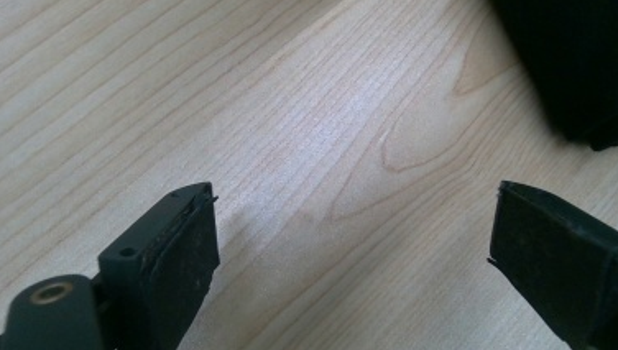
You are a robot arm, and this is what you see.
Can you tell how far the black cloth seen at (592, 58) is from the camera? 0.123 meters
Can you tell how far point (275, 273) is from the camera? 0.120 meters
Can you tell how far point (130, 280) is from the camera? 0.061 meters
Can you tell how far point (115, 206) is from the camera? 0.122 meters
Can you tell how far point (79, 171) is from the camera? 0.124 meters
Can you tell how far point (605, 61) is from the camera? 0.120 meters
